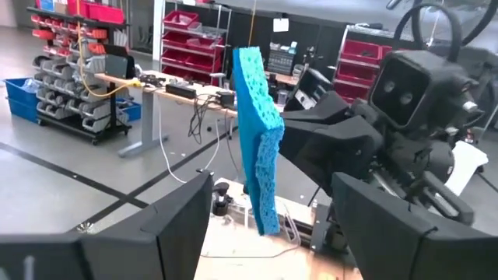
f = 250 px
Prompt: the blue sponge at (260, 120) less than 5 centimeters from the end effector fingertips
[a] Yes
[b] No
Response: a

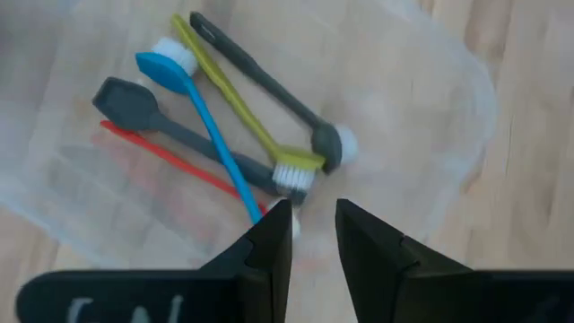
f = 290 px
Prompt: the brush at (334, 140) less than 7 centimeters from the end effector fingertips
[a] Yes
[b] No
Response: b

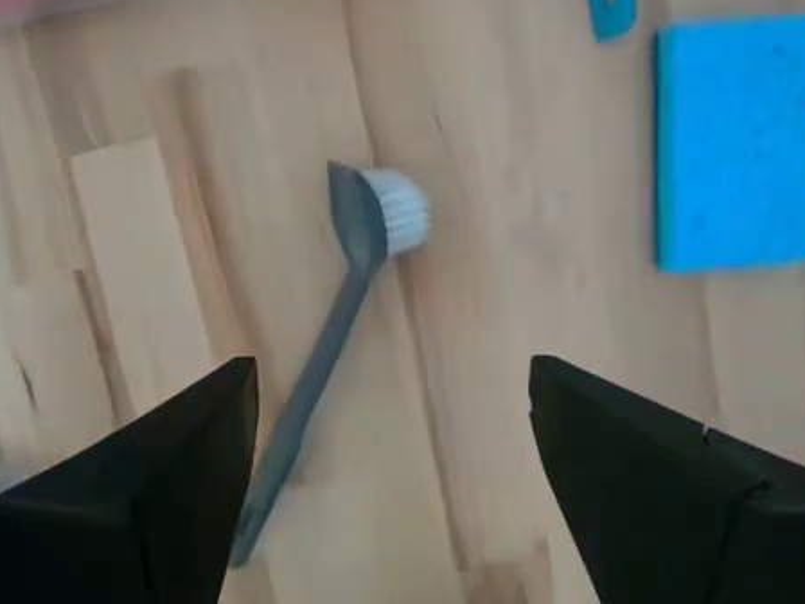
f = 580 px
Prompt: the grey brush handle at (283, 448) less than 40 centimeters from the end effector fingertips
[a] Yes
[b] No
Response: a

